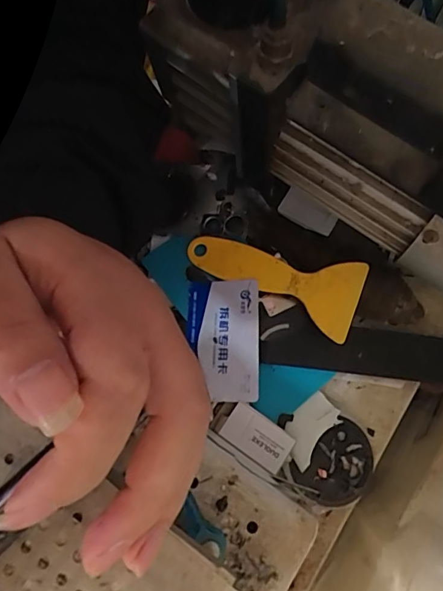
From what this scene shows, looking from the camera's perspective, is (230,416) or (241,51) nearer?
(241,51)

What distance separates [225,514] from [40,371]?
16.8 centimetres

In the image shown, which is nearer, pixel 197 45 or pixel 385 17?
pixel 385 17

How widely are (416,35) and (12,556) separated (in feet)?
0.964

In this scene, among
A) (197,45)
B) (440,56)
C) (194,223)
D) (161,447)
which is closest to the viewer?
(161,447)

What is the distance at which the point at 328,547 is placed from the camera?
12.81 inches

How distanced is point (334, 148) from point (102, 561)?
0.727 ft

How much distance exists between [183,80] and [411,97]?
0.496 ft

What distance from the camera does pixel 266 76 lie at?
0.237 meters

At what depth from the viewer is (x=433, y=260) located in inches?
10.38

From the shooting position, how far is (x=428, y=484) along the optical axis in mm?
375

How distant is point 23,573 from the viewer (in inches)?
8.39

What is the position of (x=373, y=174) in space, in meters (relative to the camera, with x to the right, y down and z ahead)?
(0.088, -0.070, 0.254)

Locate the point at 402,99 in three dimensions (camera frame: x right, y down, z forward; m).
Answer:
(0.088, -0.095, 0.209)

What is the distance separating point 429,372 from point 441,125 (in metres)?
0.195

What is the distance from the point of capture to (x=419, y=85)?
19.9cm

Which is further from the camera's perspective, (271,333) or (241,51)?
(271,333)

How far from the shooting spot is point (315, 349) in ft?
1.107

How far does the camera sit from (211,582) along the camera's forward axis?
0.206 meters

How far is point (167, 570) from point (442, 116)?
235 mm

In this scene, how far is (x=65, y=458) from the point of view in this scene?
0.133 metres

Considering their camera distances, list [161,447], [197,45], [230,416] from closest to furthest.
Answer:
[161,447]
[197,45]
[230,416]

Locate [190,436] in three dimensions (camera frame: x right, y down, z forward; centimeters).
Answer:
(-1.0, 4.5, 15.7)
